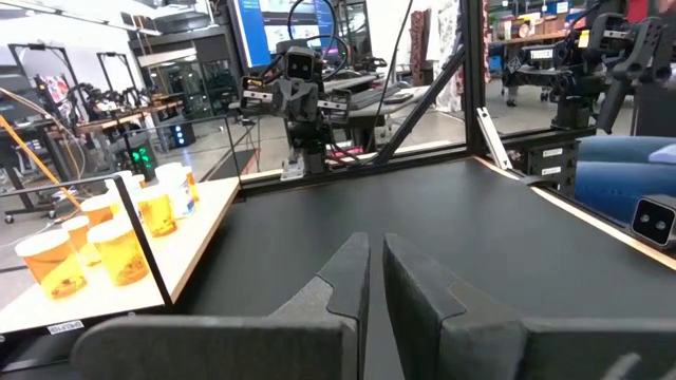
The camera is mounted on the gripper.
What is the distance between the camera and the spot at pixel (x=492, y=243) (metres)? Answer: 0.43 metres.
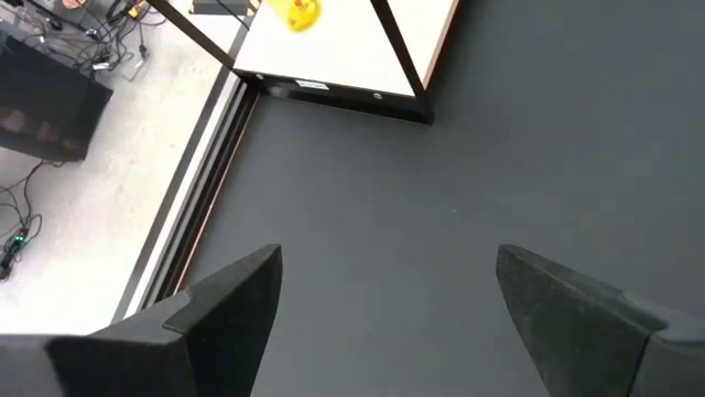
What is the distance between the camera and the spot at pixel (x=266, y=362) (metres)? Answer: 0.31 metres.
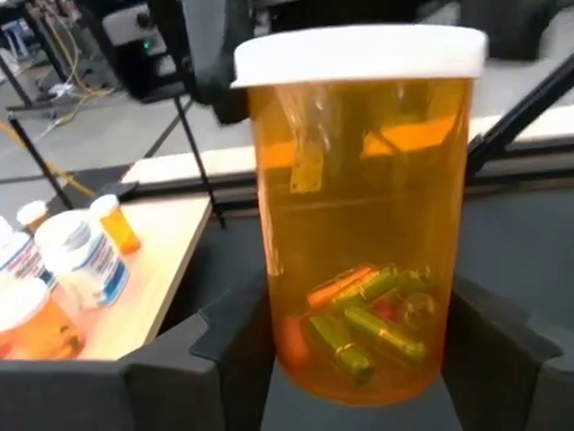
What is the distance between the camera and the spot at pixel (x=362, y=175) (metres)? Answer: 0.07 metres.
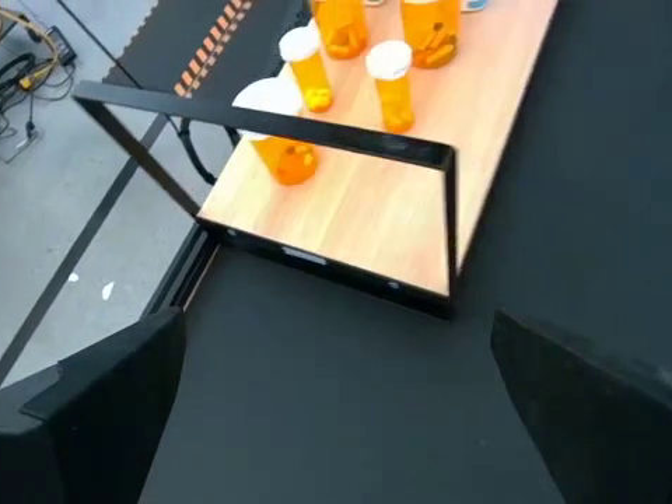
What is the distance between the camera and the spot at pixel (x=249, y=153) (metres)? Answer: 0.36 metres.
